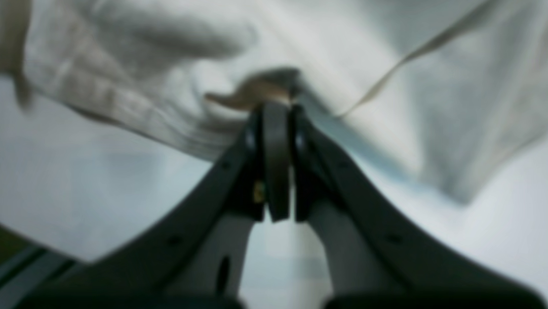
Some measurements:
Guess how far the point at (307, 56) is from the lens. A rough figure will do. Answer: 11 cm
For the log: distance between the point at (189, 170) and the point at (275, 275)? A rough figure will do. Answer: 7 cm
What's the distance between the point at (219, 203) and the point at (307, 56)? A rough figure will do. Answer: 7 cm
